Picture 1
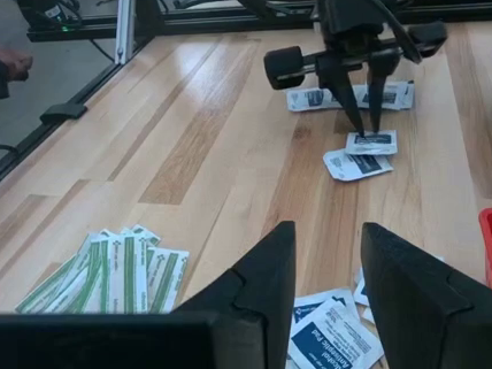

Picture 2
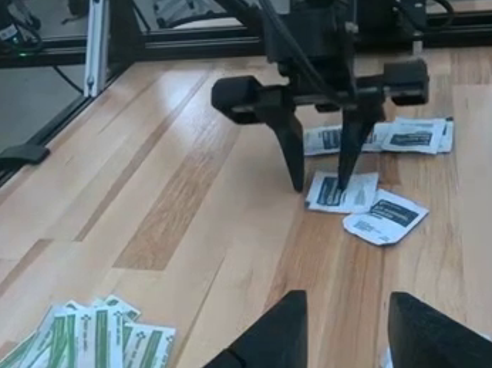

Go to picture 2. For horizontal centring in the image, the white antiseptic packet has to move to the left.
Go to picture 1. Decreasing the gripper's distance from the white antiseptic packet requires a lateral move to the right.
